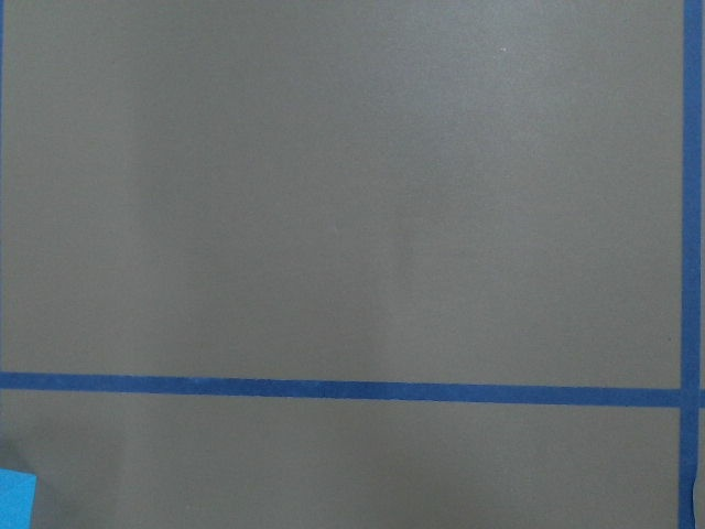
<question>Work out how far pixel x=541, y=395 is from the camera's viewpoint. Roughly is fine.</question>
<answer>0.28 meters</answer>
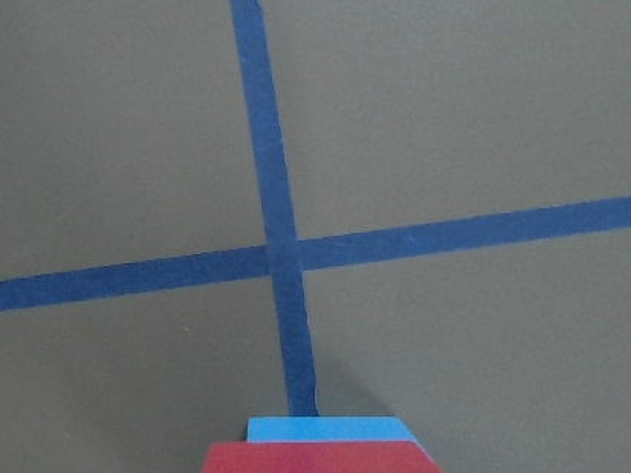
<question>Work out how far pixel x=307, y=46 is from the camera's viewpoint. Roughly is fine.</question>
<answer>0.23 meters</answer>
